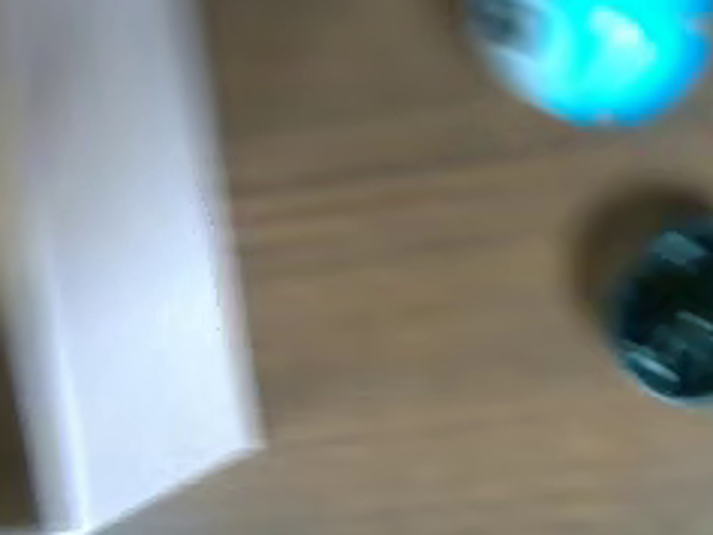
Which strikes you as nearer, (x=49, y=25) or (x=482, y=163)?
(x=49, y=25)

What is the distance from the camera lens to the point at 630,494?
0.964ft

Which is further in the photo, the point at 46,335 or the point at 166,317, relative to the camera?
the point at 166,317

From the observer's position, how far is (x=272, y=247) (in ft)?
1.077

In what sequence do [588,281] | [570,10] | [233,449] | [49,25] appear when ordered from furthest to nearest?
1. [233,449]
2. [588,281]
3. [49,25]
4. [570,10]

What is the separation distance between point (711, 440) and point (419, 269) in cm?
10.4

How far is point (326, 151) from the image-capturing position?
12.58 inches

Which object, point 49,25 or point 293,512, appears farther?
point 293,512

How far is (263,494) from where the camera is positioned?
1.104 feet

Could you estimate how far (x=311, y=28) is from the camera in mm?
318

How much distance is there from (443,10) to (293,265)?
0.095 m

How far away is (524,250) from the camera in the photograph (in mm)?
300

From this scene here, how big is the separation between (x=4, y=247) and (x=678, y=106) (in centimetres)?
23.7

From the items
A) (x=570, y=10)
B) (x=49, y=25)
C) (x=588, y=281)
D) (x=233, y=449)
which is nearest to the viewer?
(x=570, y=10)

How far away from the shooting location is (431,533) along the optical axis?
31.7cm

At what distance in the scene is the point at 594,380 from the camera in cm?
29.5

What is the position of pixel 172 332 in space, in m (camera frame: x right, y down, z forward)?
(-0.056, 0.020, 0.307)

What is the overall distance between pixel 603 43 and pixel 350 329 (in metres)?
0.129

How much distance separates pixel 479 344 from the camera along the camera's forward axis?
0.307m

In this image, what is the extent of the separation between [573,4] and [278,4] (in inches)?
4.68

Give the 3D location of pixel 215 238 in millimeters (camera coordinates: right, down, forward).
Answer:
(-47, -9, 335)

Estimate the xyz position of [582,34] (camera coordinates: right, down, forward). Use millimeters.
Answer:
(55, -56, 235)

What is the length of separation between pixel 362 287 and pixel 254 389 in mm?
53
